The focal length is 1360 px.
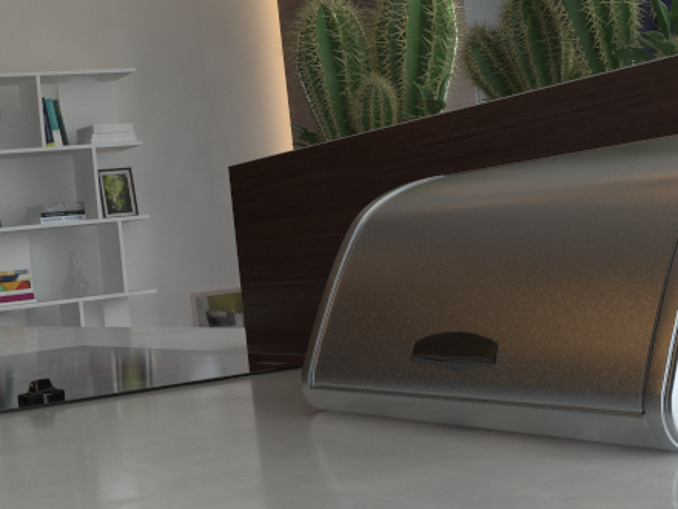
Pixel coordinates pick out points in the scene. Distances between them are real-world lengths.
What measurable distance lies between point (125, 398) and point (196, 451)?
357 mm

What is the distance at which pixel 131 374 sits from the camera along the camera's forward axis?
1319 millimetres

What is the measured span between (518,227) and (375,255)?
15 centimetres

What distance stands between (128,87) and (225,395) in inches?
234

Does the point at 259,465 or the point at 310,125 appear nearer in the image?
the point at 259,465

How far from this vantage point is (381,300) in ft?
2.76

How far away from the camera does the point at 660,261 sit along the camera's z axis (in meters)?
0.63

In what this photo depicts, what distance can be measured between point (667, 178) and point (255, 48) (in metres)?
6.66

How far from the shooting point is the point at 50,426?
3.19 ft

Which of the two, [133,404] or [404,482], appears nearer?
[404,482]

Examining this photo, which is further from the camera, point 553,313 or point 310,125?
point 310,125

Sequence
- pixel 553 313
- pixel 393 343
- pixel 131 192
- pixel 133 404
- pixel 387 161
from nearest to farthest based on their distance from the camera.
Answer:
pixel 553 313
pixel 393 343
pixel 133 404
pixel 387 161
pixel 131 192

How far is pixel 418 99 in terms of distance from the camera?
53.2 inches

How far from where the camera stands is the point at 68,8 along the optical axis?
671 cm

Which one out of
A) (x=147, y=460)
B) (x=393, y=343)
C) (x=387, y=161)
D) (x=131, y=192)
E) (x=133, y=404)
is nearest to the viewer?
(x=147, y=460)

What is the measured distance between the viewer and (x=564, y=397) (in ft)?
2.17

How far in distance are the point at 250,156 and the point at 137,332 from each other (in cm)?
502

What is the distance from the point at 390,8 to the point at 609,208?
72 centimetres

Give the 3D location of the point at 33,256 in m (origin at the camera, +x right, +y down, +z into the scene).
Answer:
(-1.49, 0.01, 6.58)

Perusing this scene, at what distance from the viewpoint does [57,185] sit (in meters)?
6.65

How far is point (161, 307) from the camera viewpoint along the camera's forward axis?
22.6 feet

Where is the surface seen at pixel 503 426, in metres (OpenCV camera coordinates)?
(0.08, 0.09, 0.71)

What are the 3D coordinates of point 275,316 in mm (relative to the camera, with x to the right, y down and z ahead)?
(-67, 64, 1429)
